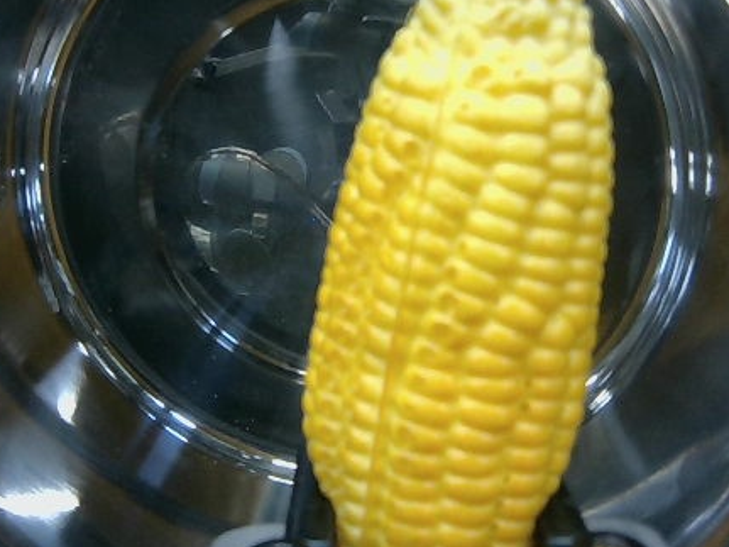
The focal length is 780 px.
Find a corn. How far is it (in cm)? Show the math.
Pixel: (452, 339)
Endpoints: (336, 209), (605, 253)
Span in the image = sqrt((605 - 336)^2 + (253 - 209)^2) = 273 px
Physical span ≈ 3.9 cm
Depth = focal length * physical span / span in the image = 780 * 3.9 / 273 = 11.1 cm
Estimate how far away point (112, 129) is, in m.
0.239
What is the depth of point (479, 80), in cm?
10.3
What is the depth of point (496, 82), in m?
0.103
